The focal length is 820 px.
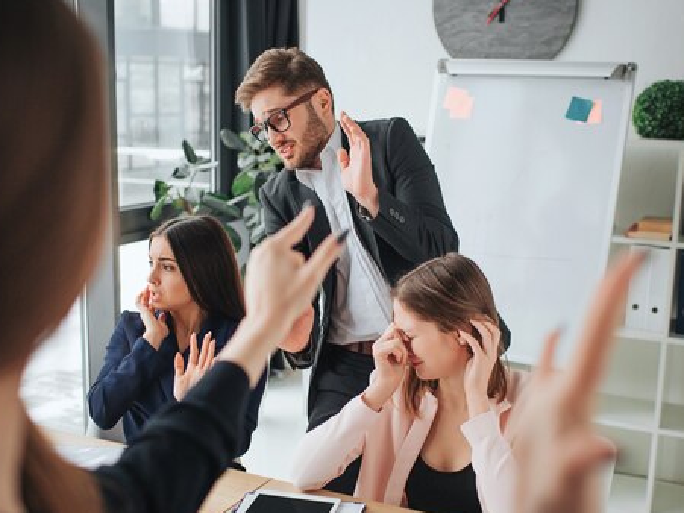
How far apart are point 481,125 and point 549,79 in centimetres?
31

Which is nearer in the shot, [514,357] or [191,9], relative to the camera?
[514,357]

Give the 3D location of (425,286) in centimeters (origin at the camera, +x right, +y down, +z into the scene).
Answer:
(19, 7, 190)

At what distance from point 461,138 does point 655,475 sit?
1616 mm

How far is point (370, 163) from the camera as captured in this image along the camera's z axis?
2144mm

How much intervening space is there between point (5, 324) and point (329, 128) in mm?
2022

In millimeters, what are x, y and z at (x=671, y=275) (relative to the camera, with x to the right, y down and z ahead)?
(1212, 70, 3008)

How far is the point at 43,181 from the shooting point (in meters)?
0.42

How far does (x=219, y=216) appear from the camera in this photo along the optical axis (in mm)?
3797

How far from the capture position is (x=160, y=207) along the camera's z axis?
345cm

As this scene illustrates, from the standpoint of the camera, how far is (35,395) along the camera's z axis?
3523 mm

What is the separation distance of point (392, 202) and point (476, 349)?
19.1 inches

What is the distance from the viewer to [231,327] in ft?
7.45

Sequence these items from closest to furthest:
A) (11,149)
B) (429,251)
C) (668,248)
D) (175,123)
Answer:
(11,149) → (429,251) → (668,248) → (175,123)

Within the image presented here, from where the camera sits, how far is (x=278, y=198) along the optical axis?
2445 millimetres

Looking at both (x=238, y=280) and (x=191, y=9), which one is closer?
(x=238, y=280)

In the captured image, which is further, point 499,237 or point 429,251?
point 499,237

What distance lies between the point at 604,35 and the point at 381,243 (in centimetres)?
165

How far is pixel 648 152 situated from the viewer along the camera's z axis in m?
3.29

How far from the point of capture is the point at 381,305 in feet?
7.64

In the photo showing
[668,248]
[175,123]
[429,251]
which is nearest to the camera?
[429,251]

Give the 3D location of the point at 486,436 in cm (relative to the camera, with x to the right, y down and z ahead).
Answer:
(30, 37, 168)

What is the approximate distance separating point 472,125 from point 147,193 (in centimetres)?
148
